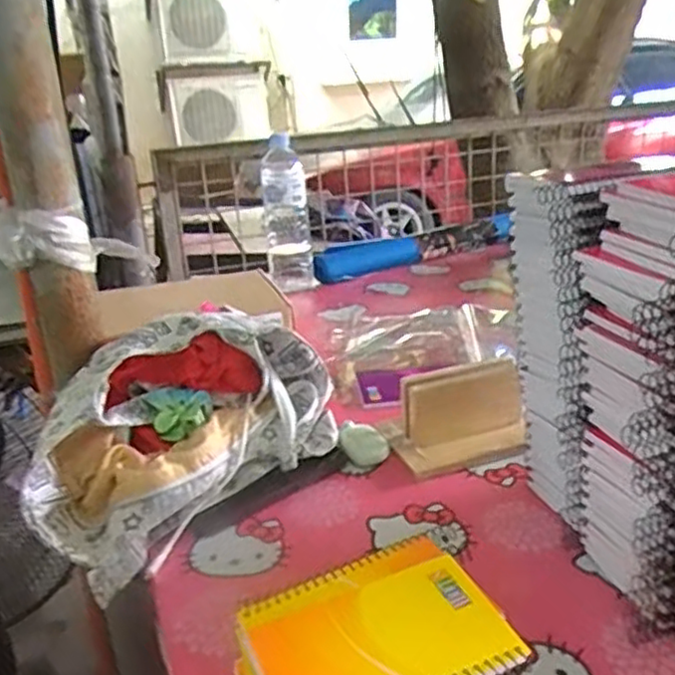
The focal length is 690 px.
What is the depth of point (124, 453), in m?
0.58
